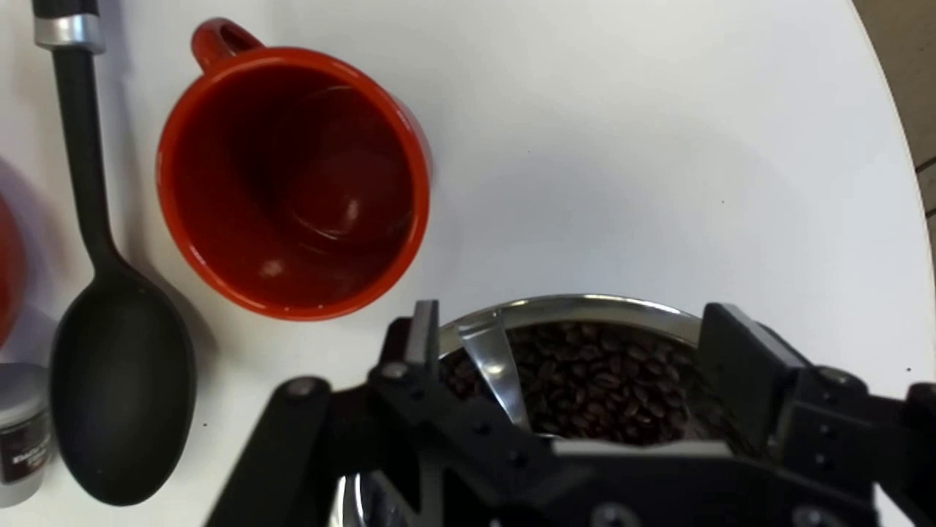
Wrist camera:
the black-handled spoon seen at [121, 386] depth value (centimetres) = 26
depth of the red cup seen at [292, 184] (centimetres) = 26
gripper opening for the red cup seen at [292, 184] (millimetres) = 91
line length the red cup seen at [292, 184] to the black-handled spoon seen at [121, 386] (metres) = 0.13
